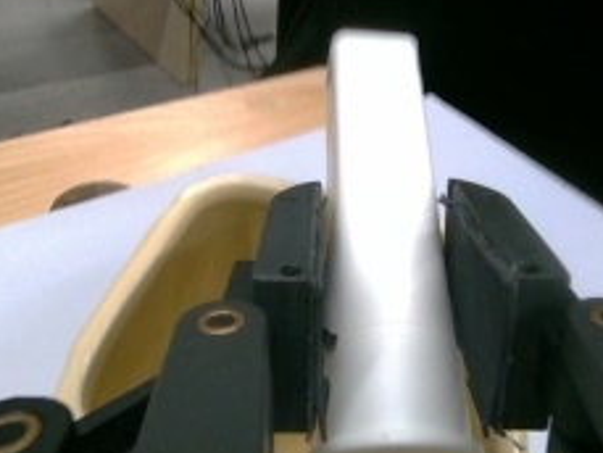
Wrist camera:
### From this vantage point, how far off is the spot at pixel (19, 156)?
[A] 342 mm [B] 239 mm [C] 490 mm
A

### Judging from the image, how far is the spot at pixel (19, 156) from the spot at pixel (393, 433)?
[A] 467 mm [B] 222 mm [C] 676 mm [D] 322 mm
D

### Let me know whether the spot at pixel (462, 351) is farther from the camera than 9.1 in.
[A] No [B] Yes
A

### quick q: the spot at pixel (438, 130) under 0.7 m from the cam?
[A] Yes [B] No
A

